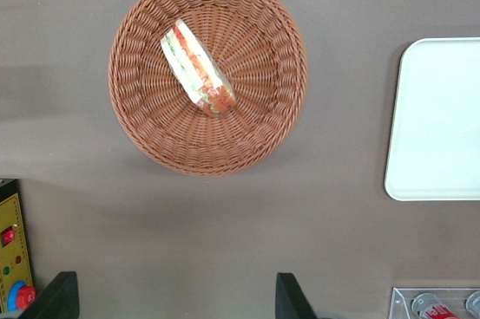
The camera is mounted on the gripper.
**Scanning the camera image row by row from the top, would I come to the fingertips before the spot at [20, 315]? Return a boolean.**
true

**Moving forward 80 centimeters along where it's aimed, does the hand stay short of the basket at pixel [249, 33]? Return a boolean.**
false

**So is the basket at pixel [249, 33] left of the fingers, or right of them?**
right

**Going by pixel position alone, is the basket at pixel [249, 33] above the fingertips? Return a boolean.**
true

